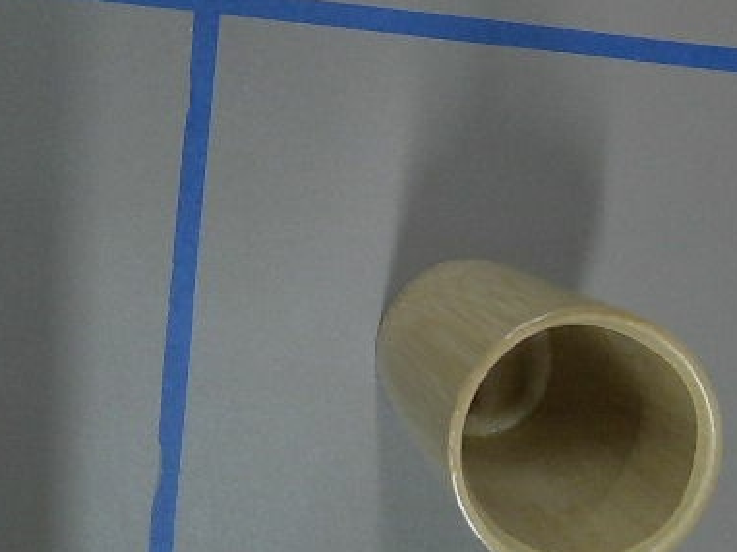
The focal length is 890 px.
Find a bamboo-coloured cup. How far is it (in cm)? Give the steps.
Location: (567, 417)
Opposite edges: (378, 366), (708, 494)
Size in pixels = √((708 - 378)² + (494 - 366)²) = 354 px
Physical size ≈ 13.1 cm
Depth = focal length · physical size / size in pixels = 890 · 13.1 / 354 = 32.9 cm
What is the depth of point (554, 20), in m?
0.373
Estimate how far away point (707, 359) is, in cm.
39.3
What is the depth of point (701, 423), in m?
0.278
